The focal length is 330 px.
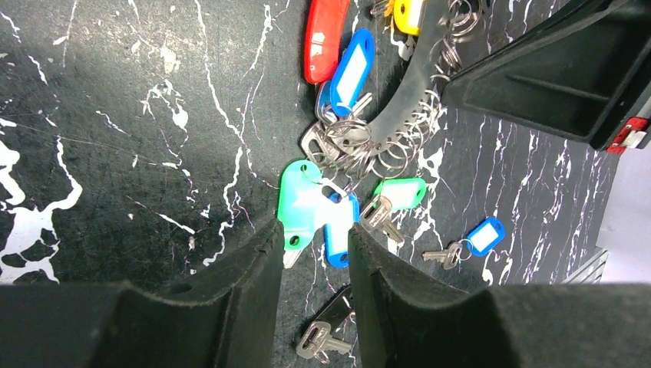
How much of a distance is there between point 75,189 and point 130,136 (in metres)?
0.026

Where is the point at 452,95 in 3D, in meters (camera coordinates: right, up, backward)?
(0.078, 0.054, -0.195)

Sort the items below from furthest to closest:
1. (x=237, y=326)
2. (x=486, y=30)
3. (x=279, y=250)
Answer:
1. (x=486, y=30)
2. (x=279, y=250)
3. (x=237, y=326)

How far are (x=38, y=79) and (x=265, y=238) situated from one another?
0.289 feet

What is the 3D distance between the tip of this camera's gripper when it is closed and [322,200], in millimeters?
35

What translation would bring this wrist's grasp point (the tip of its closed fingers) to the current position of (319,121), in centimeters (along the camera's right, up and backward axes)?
(0.3, 5.1, -1.9)

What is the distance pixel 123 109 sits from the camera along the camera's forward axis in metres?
0.119

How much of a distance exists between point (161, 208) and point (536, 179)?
1.207 ft

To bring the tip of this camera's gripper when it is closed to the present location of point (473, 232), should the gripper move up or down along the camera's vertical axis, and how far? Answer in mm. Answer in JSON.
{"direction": "down", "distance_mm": 23}

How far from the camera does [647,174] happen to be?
0.549 metres

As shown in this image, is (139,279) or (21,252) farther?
(139,279)

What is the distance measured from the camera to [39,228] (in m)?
0.113

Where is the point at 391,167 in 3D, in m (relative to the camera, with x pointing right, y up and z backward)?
(0.046, 0.013, -0.211)

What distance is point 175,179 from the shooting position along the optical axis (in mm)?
136

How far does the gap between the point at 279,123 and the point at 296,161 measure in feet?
0.071

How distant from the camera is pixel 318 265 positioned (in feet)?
0.643

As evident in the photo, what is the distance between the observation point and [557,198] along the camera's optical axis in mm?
407

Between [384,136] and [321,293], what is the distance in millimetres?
103

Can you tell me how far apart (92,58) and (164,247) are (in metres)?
0.076

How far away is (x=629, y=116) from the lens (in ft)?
0.515

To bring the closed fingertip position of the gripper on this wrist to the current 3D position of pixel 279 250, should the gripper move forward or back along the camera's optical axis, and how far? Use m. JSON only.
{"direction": "back", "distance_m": 0.020}

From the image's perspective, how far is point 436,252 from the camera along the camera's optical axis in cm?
26.7

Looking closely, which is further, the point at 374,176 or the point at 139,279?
the point at 374,176

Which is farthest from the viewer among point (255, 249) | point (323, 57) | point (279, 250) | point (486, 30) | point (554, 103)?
point (486, 30)

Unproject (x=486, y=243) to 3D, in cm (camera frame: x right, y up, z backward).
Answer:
(14.9, -5.0, -29.4)

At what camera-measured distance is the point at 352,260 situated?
12.3cm
